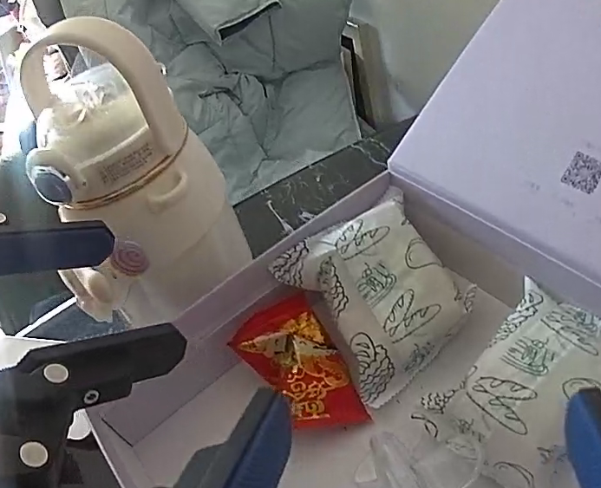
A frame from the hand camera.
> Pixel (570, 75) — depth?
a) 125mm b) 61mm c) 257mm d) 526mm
c
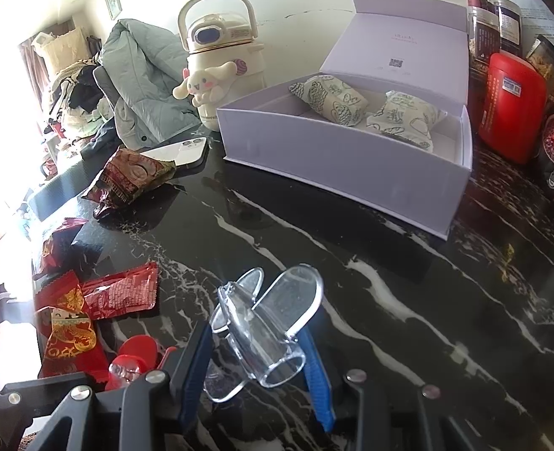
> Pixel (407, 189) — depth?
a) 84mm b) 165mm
b
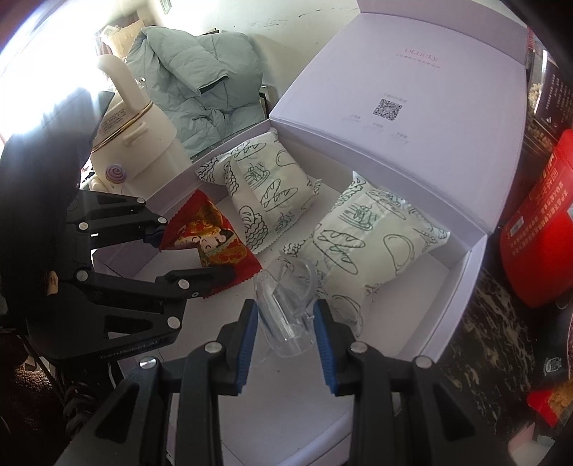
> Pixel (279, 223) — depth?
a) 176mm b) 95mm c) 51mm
a
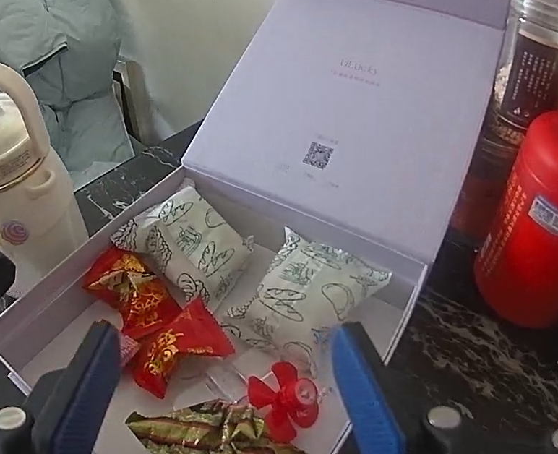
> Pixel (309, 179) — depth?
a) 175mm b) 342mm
b
